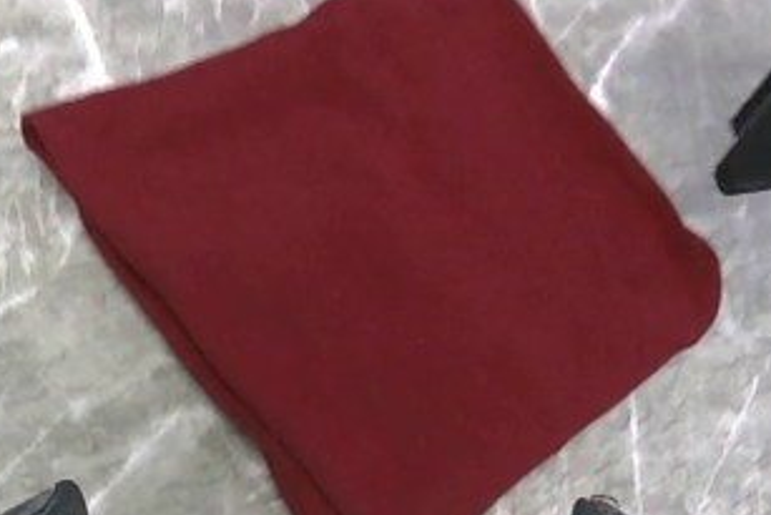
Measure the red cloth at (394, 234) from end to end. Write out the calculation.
Real size ~ 21.7 cm
Opposite edges: (256, 39), (549, 454)
Size in pixels = sqrt((549 - 256)**2 + (454 - 39)**2) = 508 px
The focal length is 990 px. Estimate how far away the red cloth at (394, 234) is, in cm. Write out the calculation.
Depth = focal length * real size / size in pixels = 990 * 21.7 / 508 = 42.3 cm
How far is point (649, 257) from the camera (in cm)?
48.2
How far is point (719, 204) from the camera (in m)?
0.536
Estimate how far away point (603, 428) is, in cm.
44.7
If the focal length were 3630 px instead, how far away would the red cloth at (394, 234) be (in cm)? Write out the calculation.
Depth = focal length * real size / size in pixels = 3630 * 21.7 / 508 = 155.1 cm
